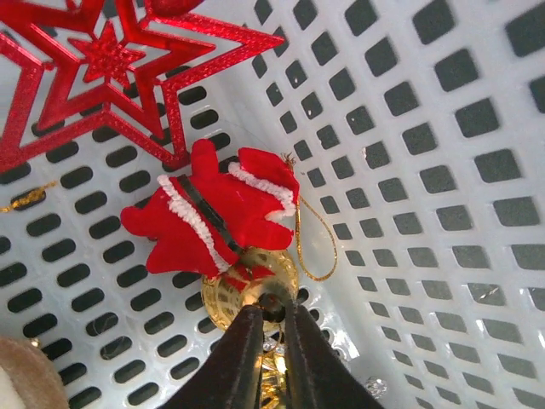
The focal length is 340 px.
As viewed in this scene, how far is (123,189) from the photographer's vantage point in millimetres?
114

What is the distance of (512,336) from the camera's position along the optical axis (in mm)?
81

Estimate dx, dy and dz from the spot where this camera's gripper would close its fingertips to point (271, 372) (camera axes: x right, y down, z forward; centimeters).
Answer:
(-0.2, 2.7, 2.4)

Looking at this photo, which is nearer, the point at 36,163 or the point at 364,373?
the point at 36,163

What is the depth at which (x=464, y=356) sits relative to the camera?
96 millimetres

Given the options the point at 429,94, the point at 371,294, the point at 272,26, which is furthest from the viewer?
the point at 371,294

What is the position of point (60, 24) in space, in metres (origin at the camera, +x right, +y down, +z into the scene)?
(-0.050, -0.043, 0.077)

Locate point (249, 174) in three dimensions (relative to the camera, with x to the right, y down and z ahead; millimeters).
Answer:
(-7, -10, 105)

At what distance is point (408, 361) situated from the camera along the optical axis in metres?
0.12

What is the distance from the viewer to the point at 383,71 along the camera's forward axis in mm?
76

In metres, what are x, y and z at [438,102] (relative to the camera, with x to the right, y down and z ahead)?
(0.035, -0.022, 0.070)

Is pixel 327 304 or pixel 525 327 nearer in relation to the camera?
pixel 525 327

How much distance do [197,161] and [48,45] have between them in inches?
1.83

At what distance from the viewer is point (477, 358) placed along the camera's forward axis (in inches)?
3.65

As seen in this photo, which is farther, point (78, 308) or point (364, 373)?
point (364, 373)

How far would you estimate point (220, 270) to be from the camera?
4.10 inches

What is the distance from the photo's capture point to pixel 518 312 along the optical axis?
7.7 centimetres

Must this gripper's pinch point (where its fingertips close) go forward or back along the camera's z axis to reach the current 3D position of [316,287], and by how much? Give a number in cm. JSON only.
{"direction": "forward", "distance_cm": 3.5}

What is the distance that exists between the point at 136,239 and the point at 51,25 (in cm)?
6.6

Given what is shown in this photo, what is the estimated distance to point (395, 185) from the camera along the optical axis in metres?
0.09

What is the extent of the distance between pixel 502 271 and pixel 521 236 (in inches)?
0.43

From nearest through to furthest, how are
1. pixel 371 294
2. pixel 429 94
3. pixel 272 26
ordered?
pixel 429 94 → pixel 272 26 → pixel 371 294

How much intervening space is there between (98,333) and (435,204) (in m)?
0.11

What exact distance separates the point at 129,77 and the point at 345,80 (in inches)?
2.32

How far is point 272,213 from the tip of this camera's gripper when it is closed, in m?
0.03

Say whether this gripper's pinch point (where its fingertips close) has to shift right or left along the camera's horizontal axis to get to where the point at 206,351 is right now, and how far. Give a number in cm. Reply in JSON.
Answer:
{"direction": "left", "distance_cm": 2.5}
